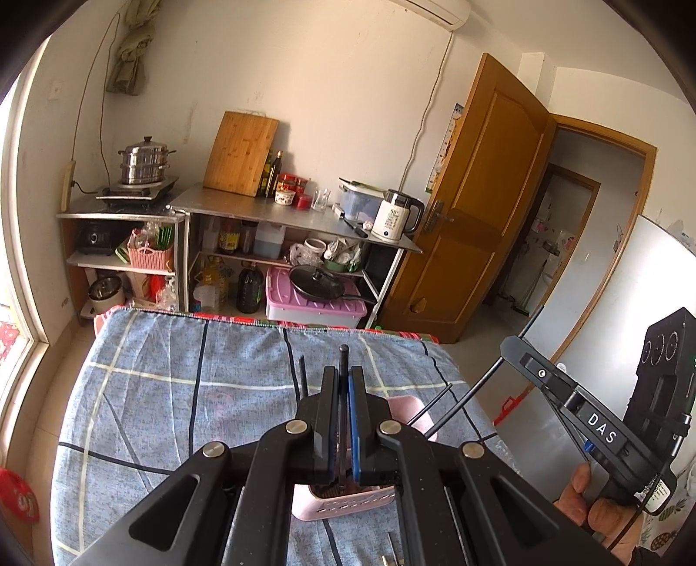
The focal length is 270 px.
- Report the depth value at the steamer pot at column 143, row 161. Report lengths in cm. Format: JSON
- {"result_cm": 80}
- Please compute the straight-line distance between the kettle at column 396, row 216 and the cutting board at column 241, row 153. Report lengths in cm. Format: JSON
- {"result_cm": 86}
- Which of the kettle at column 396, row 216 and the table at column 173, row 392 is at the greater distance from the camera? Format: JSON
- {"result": "kettle"}
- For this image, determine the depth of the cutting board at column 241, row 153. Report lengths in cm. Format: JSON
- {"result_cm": 115}
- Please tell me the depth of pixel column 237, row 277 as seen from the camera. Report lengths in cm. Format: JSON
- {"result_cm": 154}
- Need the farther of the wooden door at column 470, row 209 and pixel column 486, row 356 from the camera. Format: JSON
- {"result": "pixel column 486, row 356"}
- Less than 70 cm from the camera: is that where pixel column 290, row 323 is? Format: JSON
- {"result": true}
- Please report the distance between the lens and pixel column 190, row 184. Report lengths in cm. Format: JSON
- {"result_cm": 120}
